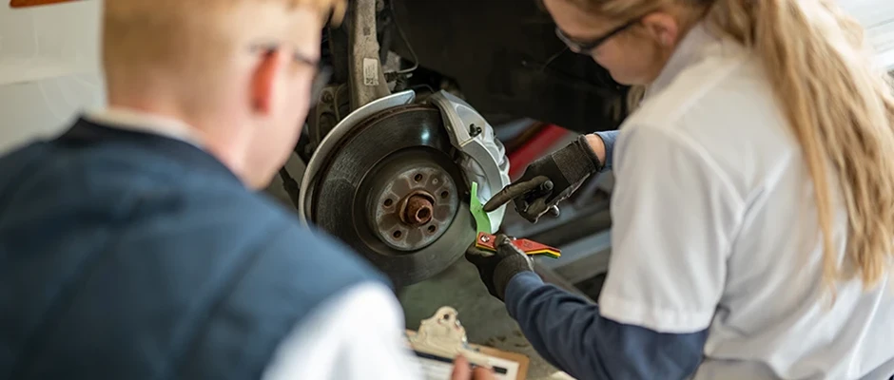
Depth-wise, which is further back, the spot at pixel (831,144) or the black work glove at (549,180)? black work glove at (549,180)
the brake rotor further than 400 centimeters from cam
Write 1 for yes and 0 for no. 0
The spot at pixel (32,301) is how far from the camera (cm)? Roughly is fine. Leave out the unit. 130
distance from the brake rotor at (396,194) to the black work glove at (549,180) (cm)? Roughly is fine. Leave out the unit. 29
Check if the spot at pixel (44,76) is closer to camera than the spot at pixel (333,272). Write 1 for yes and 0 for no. 0
